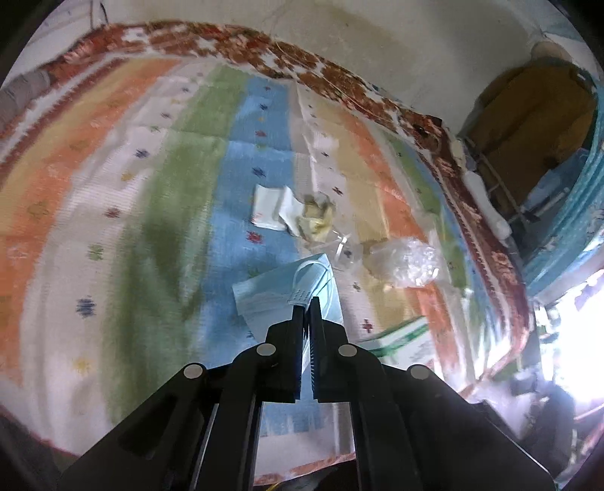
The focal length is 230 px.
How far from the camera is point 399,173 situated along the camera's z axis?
23.78 inches

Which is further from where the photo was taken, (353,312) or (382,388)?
(353,312)

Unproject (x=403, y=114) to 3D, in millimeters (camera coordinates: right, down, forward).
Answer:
(459, -638, 888)

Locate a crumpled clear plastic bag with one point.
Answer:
(406, 263)

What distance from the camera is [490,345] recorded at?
414 millimetres

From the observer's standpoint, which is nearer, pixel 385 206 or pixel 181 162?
pixel 181 162

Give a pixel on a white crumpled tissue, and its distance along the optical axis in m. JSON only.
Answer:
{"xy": [274, 208], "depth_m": 0.300}

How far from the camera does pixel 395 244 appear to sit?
12.63 inches

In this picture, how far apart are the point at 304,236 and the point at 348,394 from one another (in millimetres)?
258

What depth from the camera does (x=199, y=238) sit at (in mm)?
241

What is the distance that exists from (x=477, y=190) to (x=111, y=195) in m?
1.316

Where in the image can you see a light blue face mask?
[272, 298]

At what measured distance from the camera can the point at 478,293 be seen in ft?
1.617

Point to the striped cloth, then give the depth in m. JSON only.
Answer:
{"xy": [113, 212], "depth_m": 0.201}

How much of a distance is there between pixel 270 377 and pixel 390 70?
4.061 ft

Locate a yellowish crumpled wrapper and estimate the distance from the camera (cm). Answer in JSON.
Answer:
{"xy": [317, 219], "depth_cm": 30.8}

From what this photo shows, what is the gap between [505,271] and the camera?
2.096 feet

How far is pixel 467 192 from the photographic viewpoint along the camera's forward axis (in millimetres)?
900

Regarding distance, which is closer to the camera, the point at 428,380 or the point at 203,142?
the point at 428,380

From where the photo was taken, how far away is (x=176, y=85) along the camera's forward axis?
0.366 meters

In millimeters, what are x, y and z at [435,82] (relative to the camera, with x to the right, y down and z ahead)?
(676, -869, 829)
